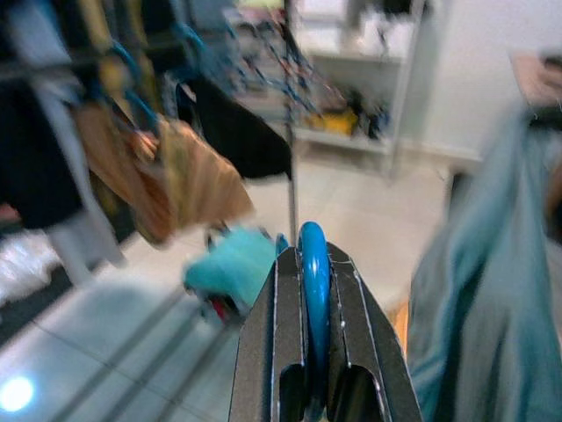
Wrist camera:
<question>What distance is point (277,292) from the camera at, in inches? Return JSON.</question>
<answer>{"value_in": 3.1}</answer>
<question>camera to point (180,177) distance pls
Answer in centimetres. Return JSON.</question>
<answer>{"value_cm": 51.7}</answer>
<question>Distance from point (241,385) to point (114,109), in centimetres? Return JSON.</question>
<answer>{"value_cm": 56.6}</answer>
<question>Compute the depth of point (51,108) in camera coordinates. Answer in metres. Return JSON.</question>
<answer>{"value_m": 0.508}</answer>
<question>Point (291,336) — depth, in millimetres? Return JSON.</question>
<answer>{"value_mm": 71}</answer>
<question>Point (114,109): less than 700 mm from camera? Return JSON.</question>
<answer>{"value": true}</answer>
